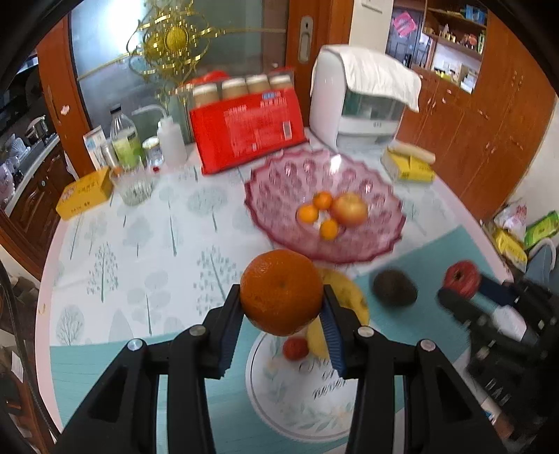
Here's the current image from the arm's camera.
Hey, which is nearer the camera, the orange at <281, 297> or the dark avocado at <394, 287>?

It's the orange.

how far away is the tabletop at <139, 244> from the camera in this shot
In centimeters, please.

Maybe 34.3 centimeters.

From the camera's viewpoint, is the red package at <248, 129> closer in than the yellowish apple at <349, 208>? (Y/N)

N

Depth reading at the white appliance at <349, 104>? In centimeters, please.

Its depth is about 42.1 centimeters.

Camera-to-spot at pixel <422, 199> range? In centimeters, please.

Approximately 45.7 centimeters.

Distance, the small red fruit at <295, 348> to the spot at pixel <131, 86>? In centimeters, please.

~70.1 centimeters

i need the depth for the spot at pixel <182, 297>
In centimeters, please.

The camera is 29.3 centimeters from the spot at pixel <182, 297>.

